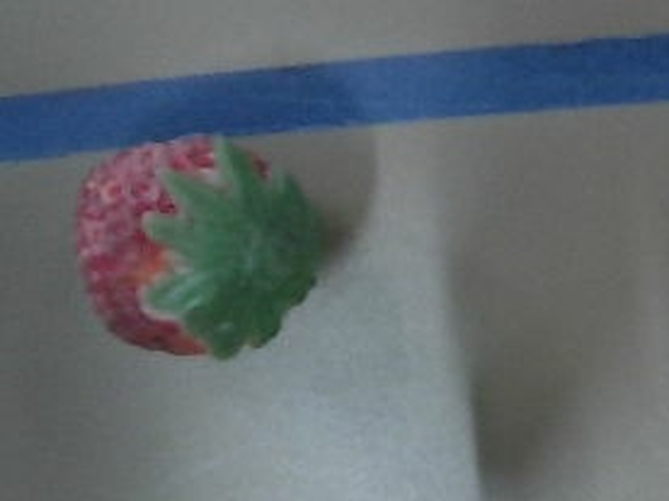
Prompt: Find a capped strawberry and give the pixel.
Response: (197,250)

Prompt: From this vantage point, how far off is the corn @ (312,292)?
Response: I don't see the corn anywhere in the frame.

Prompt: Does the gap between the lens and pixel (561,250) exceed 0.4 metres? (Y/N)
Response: N

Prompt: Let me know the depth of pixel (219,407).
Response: 0.186 metres

